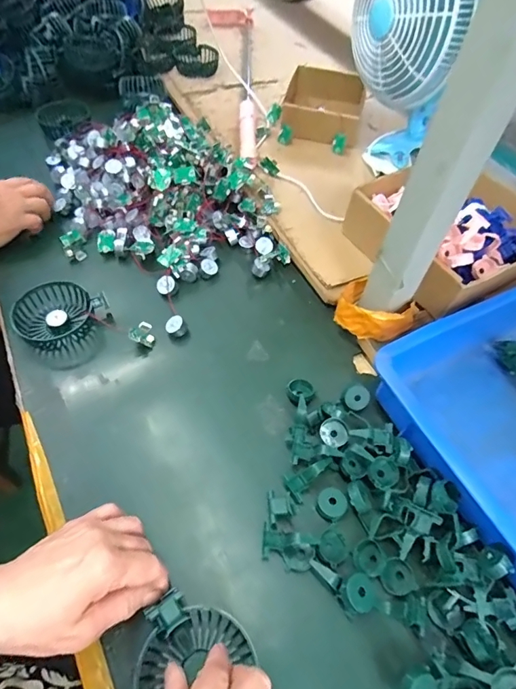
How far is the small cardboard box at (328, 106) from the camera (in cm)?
78.1
